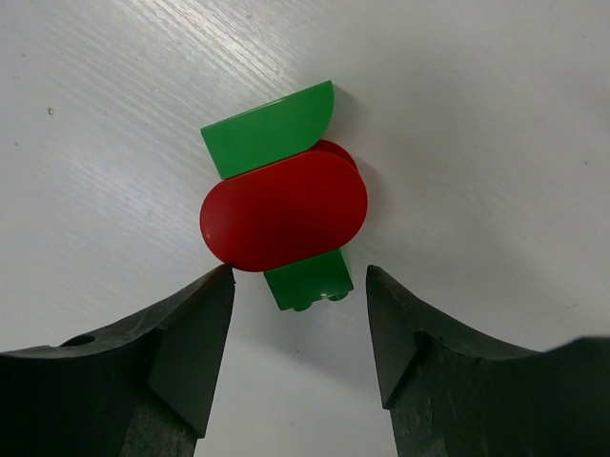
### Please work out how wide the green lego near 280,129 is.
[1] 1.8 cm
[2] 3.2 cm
[1] 1.8 cm

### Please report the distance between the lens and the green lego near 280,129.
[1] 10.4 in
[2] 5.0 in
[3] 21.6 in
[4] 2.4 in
[2] 5.0 in

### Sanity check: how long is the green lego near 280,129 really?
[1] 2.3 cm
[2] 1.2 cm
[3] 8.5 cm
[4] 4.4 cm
[4] 4.4 cm

